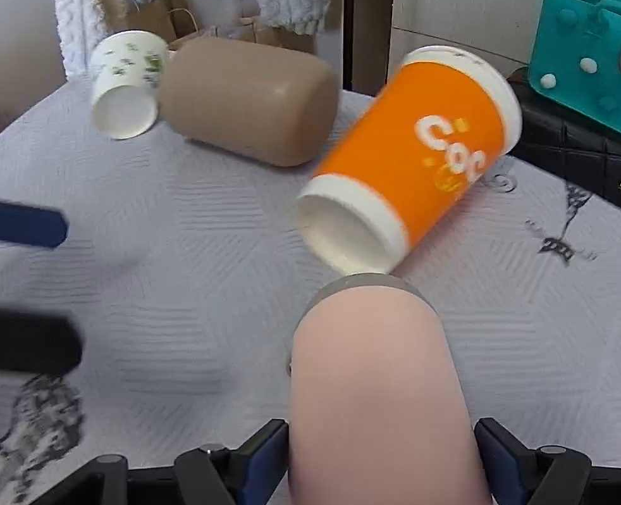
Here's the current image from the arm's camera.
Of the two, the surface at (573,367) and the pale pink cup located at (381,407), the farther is the surface at (573,367).
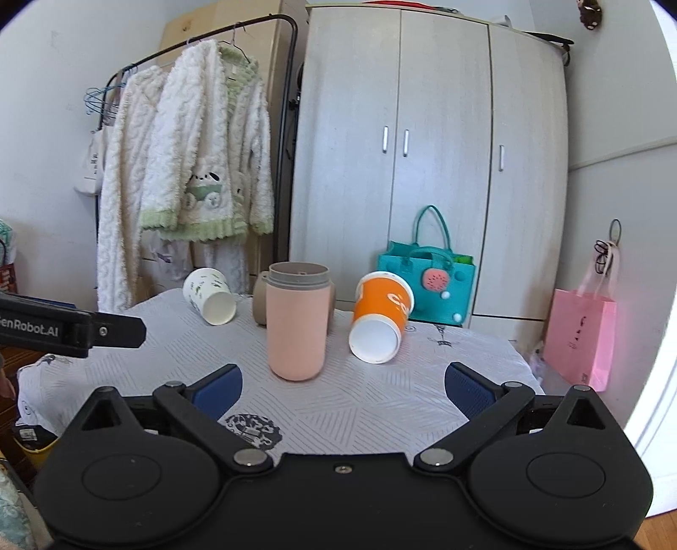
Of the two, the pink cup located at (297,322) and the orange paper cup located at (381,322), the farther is the orange paper cup.
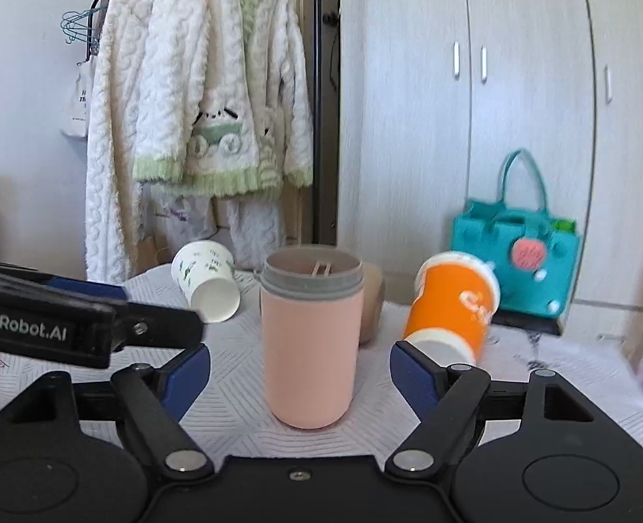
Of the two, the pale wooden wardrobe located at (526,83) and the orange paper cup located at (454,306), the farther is the pale wooden wardrobe.
